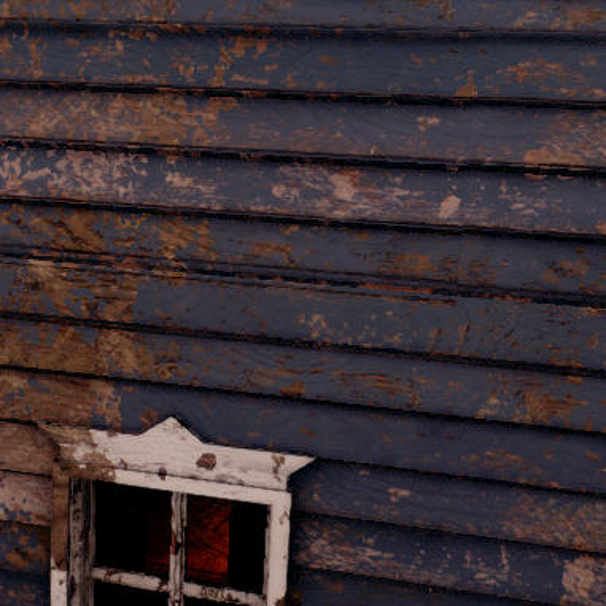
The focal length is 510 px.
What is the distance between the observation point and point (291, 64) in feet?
5.58

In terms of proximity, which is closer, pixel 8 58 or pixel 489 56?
pixel 489 56

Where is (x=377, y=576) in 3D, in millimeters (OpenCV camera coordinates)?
(286, 998, 1931)

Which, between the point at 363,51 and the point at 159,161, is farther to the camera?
the point at 159,161

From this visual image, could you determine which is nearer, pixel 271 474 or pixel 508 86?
pixel 508 86

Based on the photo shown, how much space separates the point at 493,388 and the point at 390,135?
938mm

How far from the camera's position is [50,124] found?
194 cm

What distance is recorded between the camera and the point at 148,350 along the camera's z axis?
6.58ft

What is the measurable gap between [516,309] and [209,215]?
3.69 ft

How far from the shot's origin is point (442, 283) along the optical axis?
1716 mm

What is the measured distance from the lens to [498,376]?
172 cm

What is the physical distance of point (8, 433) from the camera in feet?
7.25

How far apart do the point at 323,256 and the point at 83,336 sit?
3.23ft

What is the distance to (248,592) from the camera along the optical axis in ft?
7.04

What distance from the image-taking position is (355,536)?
1939mm

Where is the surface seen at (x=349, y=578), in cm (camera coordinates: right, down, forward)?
(18, 102, 198)

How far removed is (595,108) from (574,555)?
5.02ft

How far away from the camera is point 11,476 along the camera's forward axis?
2.25 metres

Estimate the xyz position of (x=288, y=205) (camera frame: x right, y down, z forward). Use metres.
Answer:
(-0.04, -0.34, 1.78)

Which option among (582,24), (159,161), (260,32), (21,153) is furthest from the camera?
(21,153)

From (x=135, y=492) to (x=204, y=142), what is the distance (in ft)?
4.92

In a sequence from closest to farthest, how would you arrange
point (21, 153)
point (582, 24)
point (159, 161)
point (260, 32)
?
point (582, 24) → point (260, 32) → point (159, 161) → point (21, 153)

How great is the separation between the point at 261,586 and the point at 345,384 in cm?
102
